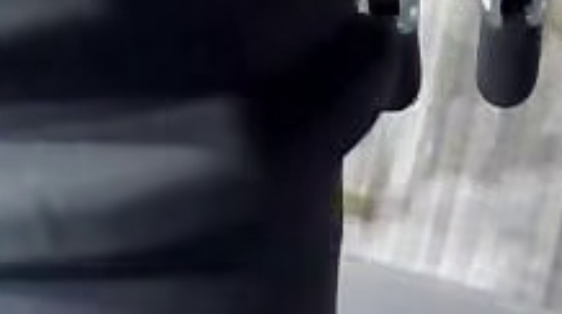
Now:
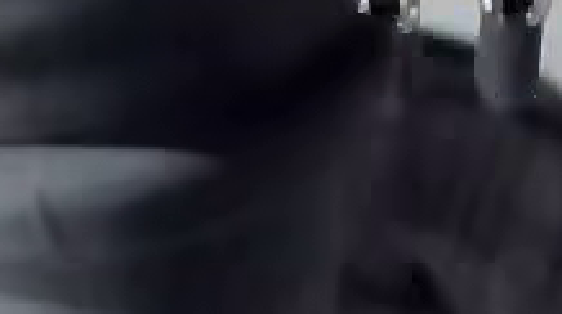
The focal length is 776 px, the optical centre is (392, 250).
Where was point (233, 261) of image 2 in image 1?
on the gripper
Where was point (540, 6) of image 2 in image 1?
on the gripper
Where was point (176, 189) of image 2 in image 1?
on the gripper
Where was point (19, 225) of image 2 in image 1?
on the gripper
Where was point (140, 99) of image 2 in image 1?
on the gripper
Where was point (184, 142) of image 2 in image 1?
on the gripper
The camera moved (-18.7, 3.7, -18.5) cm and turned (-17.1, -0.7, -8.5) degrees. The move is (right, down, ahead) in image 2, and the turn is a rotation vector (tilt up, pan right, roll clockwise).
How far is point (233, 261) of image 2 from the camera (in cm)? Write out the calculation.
In image 1: it moves with the camera, so can't triangulate
Depth by eye ≈ 5.5 cm
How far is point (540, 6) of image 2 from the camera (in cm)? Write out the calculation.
In image 1: it moves with the camera, so can't triangulate
Depth by eye ≈ 16.0 cm
